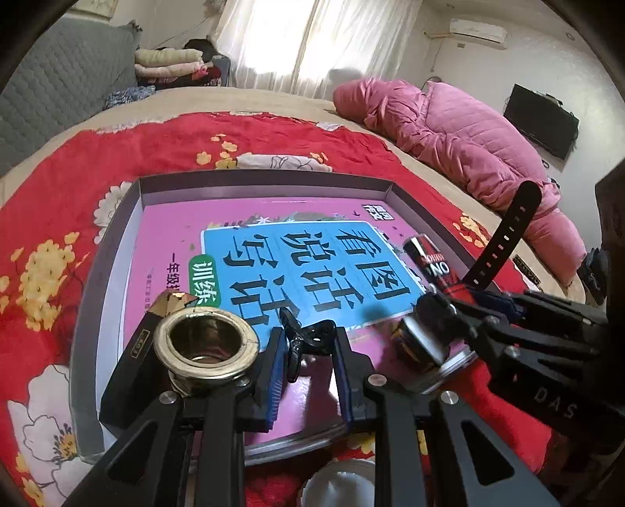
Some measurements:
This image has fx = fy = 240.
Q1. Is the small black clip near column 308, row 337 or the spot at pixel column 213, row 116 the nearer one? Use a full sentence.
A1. When the small black clip near column 308, row 337 and the spot at pixel column 213, row 116 are compared by distance to the camera, the closer is the small black clip near column 308, row 337.

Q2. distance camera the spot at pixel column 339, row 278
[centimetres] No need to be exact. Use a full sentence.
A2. In camera coordinates, the spot at pixel column 339, row 278 has a depth of 18 centimetres.

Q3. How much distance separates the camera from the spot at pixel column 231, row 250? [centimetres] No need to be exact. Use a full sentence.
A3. Along the camera's viewing axis, the spot at pixel column 231, row 250 is 17 centimetres out.

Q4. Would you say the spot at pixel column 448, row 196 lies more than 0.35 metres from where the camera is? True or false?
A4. True.

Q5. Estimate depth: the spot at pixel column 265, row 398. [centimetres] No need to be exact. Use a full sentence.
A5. The range from the camera to the spot at pixel column 265, row 398 is 7 centimetres.

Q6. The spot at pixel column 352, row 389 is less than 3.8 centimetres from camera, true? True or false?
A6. False.

